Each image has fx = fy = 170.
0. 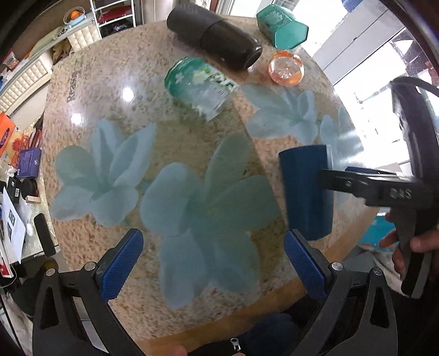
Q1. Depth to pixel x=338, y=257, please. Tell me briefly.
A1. 238mm, roughly.

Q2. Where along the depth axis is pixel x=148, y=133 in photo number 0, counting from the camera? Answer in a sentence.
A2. Pixel x=148, y=133 in photo number 0 sits about 205mm away.

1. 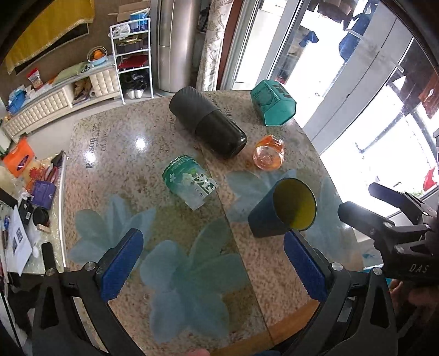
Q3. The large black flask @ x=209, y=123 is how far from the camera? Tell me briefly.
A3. Close to 304mm.

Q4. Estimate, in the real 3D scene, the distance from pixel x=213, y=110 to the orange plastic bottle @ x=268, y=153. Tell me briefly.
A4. Best guess: 136mm.

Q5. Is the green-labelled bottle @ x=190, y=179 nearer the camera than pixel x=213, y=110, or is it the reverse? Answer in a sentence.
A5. The green-labelled bottle @ x=190, y=179 is closer to the camera.

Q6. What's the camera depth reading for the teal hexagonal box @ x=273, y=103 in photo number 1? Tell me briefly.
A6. About 351mm from the camera.

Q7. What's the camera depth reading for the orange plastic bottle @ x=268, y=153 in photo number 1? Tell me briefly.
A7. About 315mm.

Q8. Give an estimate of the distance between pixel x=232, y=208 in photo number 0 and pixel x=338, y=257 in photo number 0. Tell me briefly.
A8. 247mm

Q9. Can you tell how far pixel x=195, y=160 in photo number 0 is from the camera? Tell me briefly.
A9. 212mm from the camera.

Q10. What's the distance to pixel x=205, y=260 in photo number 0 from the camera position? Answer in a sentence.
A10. The depth is 196mm.

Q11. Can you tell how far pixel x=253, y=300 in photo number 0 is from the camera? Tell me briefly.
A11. About 198mm from the camera.

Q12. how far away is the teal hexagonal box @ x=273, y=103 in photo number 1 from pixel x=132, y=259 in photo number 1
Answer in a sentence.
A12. That's roughly 400mm.

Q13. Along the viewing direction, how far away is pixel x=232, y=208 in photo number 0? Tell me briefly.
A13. Roughly 212mm.

